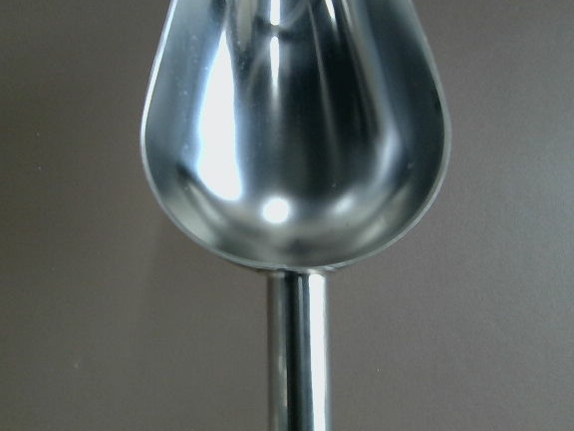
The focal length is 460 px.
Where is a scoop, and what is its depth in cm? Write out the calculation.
Location: (309, 99)
Edges: (164, 209), (426, 209)
Size in pixels = 426 - 164 = 262 px
Physical size: about 9.3 cm
Distance from the camera = focal length * physical size / size in pixels = 460 * 9.3 / 262 = 16.3 cm
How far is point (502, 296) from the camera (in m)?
0.25
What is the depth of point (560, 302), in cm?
25.2
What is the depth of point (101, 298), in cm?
26.0
